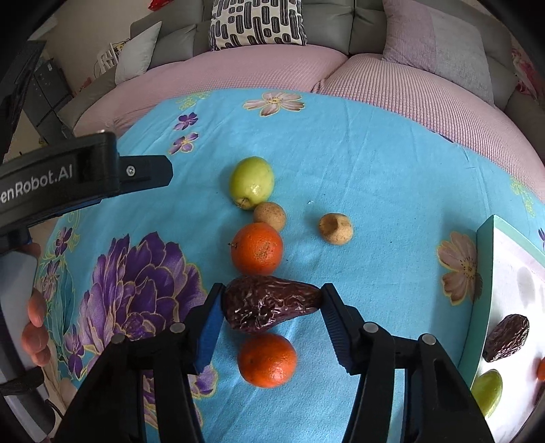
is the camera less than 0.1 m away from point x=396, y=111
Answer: No
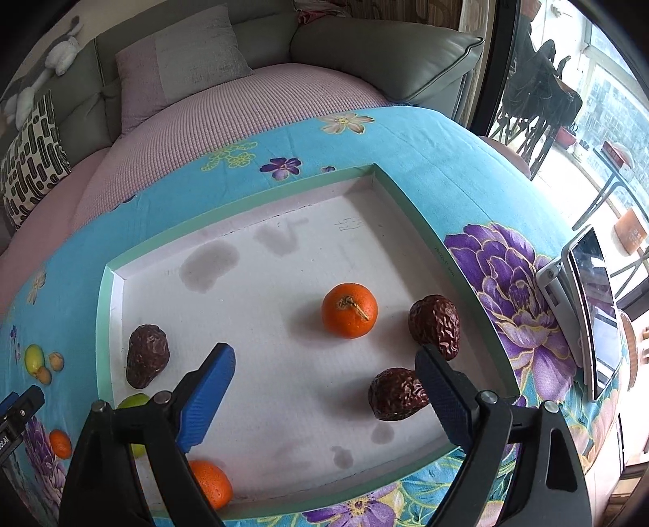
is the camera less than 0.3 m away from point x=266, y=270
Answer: Yes
